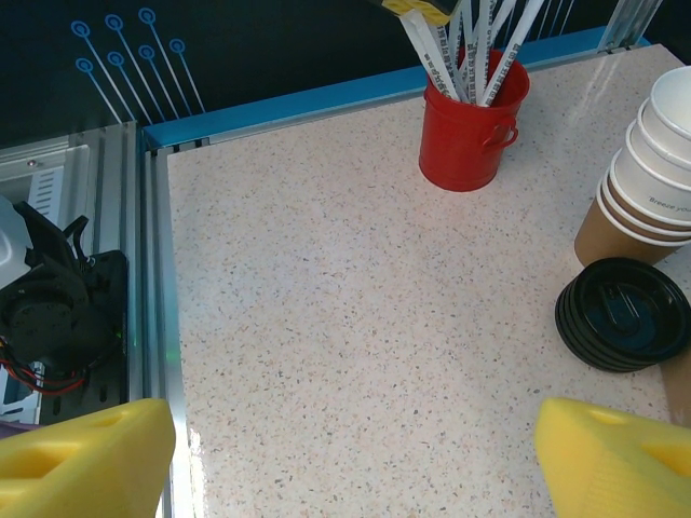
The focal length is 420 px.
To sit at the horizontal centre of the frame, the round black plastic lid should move left.
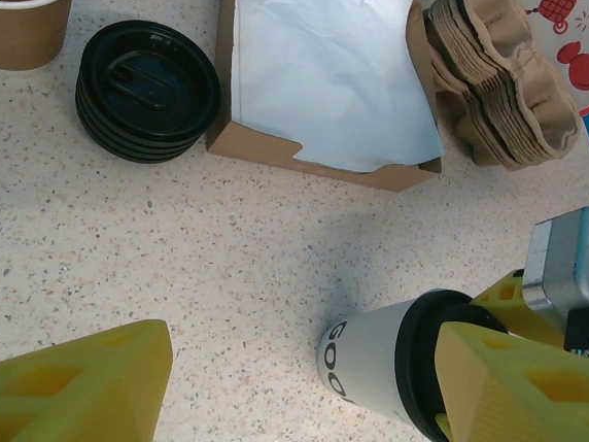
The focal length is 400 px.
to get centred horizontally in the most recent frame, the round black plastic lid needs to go right.
